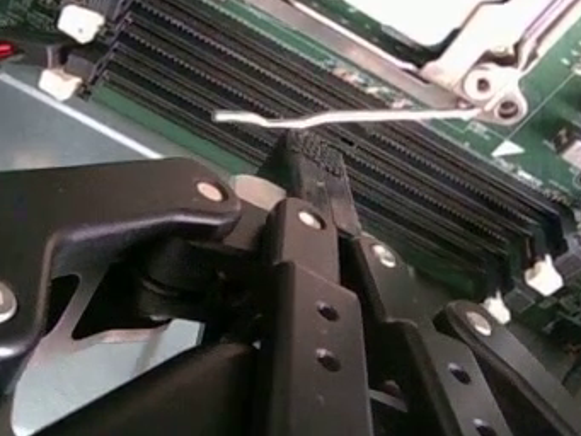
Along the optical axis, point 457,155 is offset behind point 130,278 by 7.7 centimeters.
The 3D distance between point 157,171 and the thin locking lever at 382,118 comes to 8.5 centimeters.
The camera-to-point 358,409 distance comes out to 7.9 centimeters.
